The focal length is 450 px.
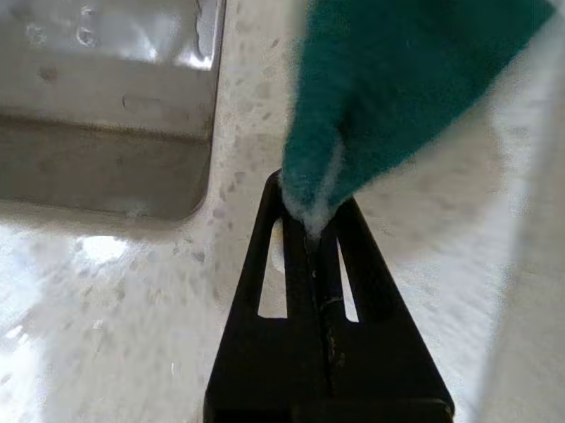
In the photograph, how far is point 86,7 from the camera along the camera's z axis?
0.460 feet

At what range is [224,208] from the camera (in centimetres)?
14.5

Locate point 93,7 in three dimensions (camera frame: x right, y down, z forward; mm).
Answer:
(-61, -65, 140)

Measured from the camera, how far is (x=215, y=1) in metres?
0.137

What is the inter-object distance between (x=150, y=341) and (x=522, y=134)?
0.453ft

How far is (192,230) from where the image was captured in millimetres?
146

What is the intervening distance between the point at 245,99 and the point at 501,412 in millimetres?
133

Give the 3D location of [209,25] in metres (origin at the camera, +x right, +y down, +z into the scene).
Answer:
(-0.023, -0.058, 0.139)

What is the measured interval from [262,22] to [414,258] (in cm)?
8.9

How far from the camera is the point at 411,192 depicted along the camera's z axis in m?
0.146

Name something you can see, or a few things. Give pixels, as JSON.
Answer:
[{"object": "sponge", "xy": [402, 53]}]

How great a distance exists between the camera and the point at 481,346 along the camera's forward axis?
157 mm

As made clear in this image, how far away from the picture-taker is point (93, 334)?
0.151m

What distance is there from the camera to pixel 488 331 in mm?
155

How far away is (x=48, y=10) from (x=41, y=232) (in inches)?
2.86
